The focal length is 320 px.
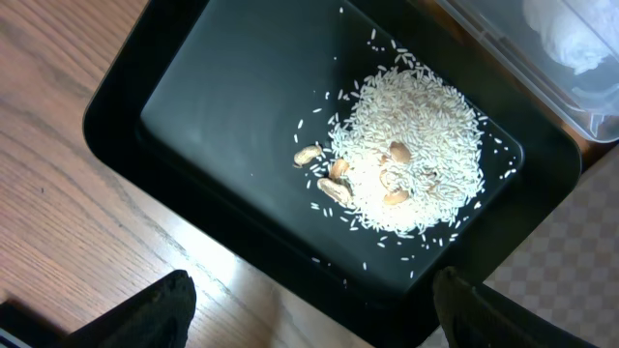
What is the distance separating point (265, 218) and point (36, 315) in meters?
0.228

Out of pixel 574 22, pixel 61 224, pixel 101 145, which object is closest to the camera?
pixel 574 22

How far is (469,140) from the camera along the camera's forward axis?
8.95 inches

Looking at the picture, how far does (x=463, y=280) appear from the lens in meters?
0.078

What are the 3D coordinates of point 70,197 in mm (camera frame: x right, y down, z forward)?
(-194, 18, 249)

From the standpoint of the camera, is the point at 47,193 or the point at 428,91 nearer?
the point at 428,91

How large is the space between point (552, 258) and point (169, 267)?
1.018ft

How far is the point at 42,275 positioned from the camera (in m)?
0.266

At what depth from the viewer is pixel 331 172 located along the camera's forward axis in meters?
0.234

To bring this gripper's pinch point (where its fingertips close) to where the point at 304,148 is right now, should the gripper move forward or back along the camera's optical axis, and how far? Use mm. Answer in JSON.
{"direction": "forward", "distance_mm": 137}

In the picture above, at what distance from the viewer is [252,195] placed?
0.794ft

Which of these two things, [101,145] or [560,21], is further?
[101,145]

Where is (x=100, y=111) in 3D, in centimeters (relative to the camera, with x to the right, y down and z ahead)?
(-13.4, -4.0, 19.7)

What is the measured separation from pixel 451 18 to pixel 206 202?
0.214m

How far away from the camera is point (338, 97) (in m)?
0.224

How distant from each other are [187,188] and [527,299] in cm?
28.6

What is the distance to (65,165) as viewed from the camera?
24.3 cm

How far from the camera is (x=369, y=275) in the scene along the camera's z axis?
0.835 feet

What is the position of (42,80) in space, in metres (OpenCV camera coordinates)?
(-0.199, -0.070, 0.229)

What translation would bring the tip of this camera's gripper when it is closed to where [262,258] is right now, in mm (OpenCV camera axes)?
(-34, 25, 124)

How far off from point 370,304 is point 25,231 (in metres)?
0.292

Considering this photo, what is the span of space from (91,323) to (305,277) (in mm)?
180

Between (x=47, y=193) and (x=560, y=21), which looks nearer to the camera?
(x=560, y=21)

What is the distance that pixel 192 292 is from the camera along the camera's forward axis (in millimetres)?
99

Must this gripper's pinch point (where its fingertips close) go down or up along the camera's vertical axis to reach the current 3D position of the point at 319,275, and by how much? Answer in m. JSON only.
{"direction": "down", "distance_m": 0.046}

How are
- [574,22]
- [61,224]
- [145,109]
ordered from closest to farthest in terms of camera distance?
[574,22] < [145,109] < [61,224]

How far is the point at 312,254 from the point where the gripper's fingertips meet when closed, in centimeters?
15.9
